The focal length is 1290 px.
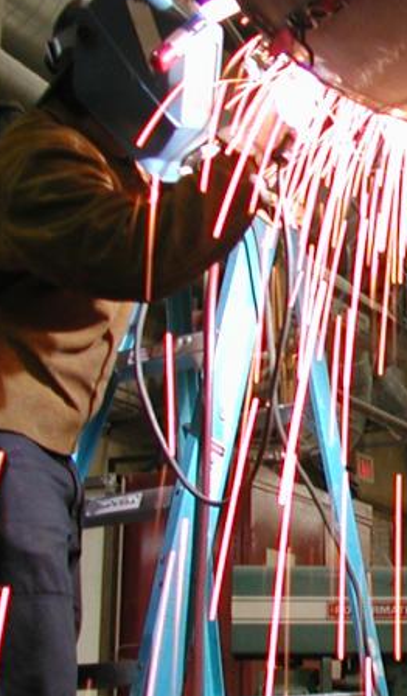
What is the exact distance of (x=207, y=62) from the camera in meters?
2.01

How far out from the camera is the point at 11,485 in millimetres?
1787

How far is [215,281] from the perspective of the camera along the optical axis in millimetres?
2239

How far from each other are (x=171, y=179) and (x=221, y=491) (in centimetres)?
52

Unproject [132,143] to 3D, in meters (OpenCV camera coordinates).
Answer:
(-0.11, -0.32, 2.01)

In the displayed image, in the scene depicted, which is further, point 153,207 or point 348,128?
point 348,128

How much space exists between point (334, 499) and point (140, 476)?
171 centimetres

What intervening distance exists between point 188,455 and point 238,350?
0.71 feet

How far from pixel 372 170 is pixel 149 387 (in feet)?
1.99

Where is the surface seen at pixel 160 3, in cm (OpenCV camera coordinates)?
(-7, -53, 200)

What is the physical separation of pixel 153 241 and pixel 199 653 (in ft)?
2.70

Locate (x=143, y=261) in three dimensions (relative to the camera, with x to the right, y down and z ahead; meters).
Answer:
(-0.08, -0.11, 1.70)

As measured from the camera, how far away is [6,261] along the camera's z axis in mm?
1840

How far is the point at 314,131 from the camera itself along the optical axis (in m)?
2.09

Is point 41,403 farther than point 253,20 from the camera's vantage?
Yes

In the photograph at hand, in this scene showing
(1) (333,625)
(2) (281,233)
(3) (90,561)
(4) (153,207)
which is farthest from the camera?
(3) (90,561)

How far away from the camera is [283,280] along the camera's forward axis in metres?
3.19

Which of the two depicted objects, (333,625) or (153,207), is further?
(333,625)

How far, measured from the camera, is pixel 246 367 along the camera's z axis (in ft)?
7.41

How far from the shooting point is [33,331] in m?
1.91

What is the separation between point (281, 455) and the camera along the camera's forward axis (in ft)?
12.3

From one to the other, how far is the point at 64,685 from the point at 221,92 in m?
0.95

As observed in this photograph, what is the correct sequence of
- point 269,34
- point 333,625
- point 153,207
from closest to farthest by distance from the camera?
point 269,34 → point 153,207 → point 333,625
